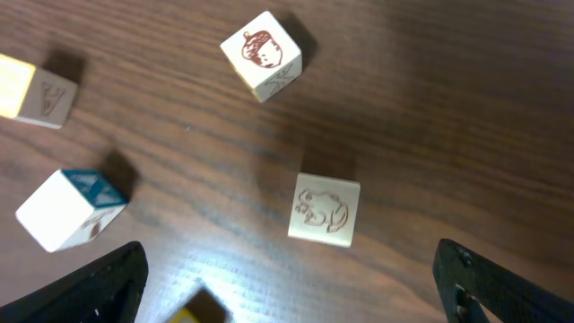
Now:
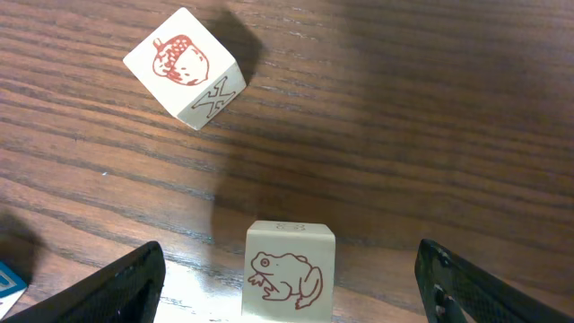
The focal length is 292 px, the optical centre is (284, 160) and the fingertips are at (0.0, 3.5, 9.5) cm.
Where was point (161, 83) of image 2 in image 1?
[246, 64]
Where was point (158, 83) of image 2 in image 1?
[244, 64]
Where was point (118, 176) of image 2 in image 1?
[197, 131]
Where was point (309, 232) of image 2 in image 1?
[342, 181]
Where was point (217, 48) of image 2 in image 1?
[289, 42]
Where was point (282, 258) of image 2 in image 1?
[320, 196]
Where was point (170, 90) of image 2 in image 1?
[252, 70]
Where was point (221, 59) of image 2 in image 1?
[291, 51]
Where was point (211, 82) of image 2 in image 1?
[281, 67]
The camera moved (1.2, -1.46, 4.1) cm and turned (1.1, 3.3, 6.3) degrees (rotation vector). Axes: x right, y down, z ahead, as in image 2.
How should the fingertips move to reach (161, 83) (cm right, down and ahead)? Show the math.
Match in image 1: (246, 64)
Lens distortion: small
With the camera's turn undone = (246, 64) rotated by (-1.1, -3.3, -6.3) degrees = (219, 75)
Shift in x = 219 - 161 = 58 px
Pixels from centre = 219 - 284 = -65 px
Depth = (focal length * move right - pixels from centre * move ahead) / shift = (292 * 1.2 - (-65) * 4.1) / 58 = (350.4 - (-266.5)) / 58 = 616.9 / 58 = 10.6 cm
Right of the camera = (x - centre x) * depth / focal length = (161 - 284) * 10.6 / 292 = -4.5 cm
Down from the camera = (y - centre y) * depth / focal length = (83 - 160) * 10.6 / 292 = -2.8 cm
From the fingertips = (right, down, depth) - fingertips = (-4.5, -2.8, 10.6) - (0.0, 3.5, 9.5) = (-4.5, -6.3, 1.1) cm
Is that point where the fingertips would close? no
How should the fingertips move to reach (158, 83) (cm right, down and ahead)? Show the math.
Match in image 1: (244, 64)
Lens distortion: small
With the camera's turn undone = (244, 64) rotated by (-1.1, -3.3, -6.3) degrees = (217, 75)
Shift in x = 217 - 158 = 59 px
Pixels from centre = 217 - 284 = -67 px
Depth = (focal length * move right - pixels from centre * move ahead) / shift = (292 * 1.2 - (-67) * 4.1) / 59 = (350.4 - (-274.7)) / 59 = 625.1 / 59 = 10.6 cm
Right of the camera = (x - centre x) * depth / focal length = (158 - 284) * 10.6 / 292 = -4.6 cm
Down from the camera = (y - centre y) * depth / focal length = (83 - 160) * 10.6 / 292 = -2.8 cm
From the fingertips = (right, down, depth) - fingertips = (-4.6, -2.8, 10.6) - (0.0, 3.5, 9.5) = (-4.6, -6.3, 1.1) cm
Is that point where the fingertips would close? no
